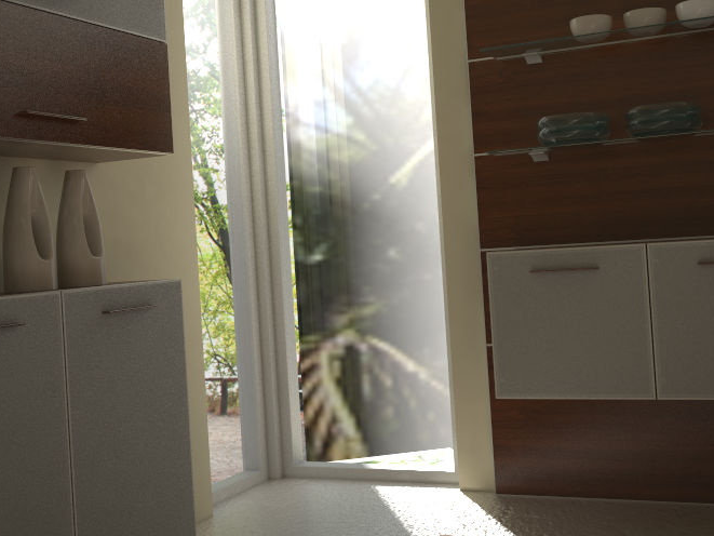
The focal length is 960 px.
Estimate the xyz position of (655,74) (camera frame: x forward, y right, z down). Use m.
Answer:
(3.70, 1.18, -0.77)

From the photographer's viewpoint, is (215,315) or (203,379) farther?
(215,315)

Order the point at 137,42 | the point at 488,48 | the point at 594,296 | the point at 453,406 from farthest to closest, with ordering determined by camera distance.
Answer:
the point at 453,406 → the point at 488,48 → the point at 594,296 → the point at 137,42

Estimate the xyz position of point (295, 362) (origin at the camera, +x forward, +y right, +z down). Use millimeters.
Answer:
(4684, -294, 455)

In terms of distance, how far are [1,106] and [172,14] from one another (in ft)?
4.66

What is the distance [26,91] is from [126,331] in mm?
822

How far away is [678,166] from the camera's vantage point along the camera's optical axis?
145 inches

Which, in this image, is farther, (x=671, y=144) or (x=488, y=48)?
(x=488, y=48)

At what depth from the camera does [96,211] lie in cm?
326

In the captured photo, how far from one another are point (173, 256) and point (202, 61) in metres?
0.99

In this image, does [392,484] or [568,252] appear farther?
[392,484]

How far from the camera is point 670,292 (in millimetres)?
3384

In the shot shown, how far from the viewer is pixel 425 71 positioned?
4.30 meters

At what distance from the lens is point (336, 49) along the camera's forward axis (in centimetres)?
450

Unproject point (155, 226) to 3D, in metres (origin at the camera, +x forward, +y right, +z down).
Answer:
(3.85, -0.80, -0.17)

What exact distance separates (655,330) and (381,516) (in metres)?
1.34

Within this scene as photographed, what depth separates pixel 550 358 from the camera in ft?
11.8

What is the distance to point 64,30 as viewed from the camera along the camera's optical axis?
2.97 meters

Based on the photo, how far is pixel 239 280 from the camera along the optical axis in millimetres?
4572

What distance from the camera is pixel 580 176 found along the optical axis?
12.6 feet

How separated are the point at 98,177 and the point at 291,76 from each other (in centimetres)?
135

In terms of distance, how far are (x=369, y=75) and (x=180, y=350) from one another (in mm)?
1699

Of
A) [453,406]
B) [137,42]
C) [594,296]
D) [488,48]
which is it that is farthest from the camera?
[453,406]
